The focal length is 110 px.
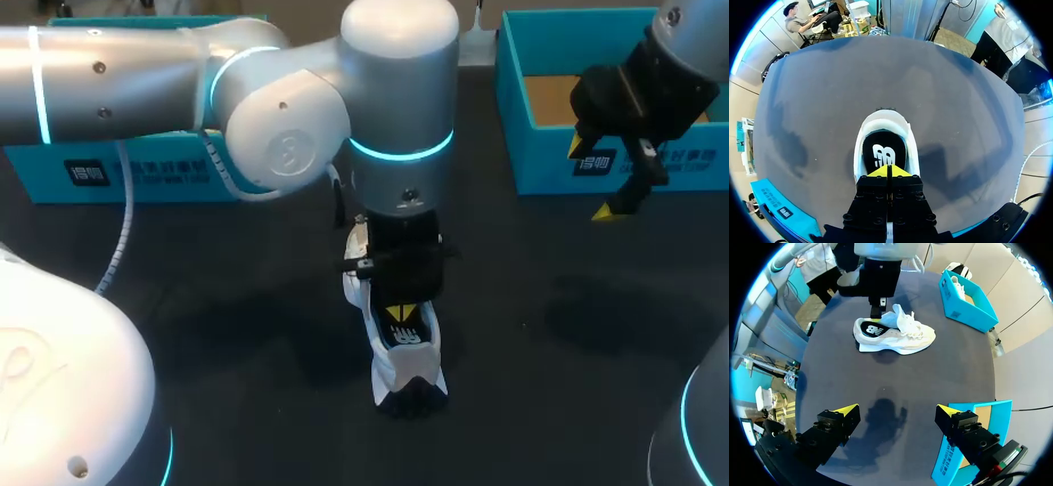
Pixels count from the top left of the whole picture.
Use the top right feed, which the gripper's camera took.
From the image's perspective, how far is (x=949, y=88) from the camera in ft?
0.775

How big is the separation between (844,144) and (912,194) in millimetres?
192

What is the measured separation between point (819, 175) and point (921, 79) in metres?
0.353

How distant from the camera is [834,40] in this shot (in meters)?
0.263

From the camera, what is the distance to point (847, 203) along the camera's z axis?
0.197 metres

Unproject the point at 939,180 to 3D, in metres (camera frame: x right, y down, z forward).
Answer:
(0.116, 0.130, 0.206)

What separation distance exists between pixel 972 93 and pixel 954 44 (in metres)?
1.736

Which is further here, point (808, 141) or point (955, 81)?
point (955, 81)

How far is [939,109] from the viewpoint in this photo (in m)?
0.229

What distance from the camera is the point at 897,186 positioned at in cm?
7.4

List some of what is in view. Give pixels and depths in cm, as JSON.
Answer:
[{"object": "smooth black insole", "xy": [883, 151], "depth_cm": 12.9}]

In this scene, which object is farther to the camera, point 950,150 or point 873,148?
point 950,150

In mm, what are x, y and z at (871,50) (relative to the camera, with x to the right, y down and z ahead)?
(-52, -210, 252)

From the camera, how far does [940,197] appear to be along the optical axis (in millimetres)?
199

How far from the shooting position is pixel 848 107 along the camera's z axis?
230 millimetres

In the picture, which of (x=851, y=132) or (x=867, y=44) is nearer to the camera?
(x=851, y=132)

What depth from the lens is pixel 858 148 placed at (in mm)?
127

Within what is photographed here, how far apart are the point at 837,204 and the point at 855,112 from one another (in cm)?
24.5
